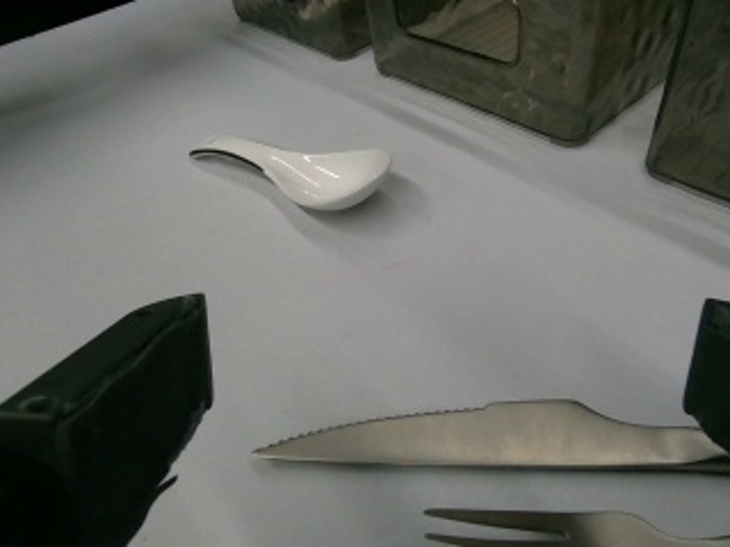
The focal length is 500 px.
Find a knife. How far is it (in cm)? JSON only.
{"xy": [530, 434], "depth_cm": 14.3}
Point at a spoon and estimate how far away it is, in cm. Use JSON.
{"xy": [327, 181], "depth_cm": 22.3}
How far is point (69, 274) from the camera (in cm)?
22.5
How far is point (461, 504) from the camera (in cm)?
13.3
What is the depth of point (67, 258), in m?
0.233
